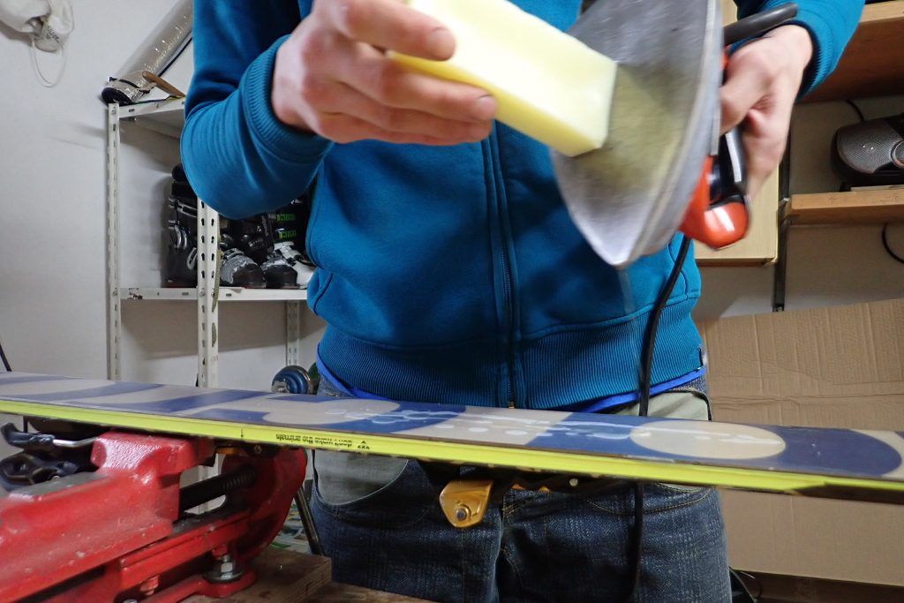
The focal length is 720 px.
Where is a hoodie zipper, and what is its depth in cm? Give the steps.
Position in the image: (506, 268)
Opposite edges: (493, 130), (515, 407)
Size in the image = sqrt((515 - 493)**2 + (407 - 130)**2) = 278 px
Physical size ~ 34.5 cm
Distance from the camera = focal length * physical size / size in the image = 720 * 34.5 / 278 = 89.4 cm
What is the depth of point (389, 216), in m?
0.934
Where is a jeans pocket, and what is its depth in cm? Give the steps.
Position in the image: (386, 501)
Opposite edges: (323, 511), (438, 493)
Size in the image = sqrt((438 - 323)**2 + (511 - 493)**2) = 116 px
Physical size ~ 15.2 cm
Distance from the camera = focal length * physical size / size in the image = 720 * 15.2 / 116 = 94.3 cm
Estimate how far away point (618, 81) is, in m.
0.679
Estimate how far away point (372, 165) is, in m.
0.944
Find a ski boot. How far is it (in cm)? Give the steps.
Position in the image: (182, 237)
Opposite edges: (174, 170), (181, 286)
Size in the image = sqrt((181 - 174)**2 + (286 - 170)**2) = 116 px
Physical size ~ 30.2 cm
Distance from the camera = focal length * physical size / size in the image = 720 * 30.2 / 116 = 187.4 cm
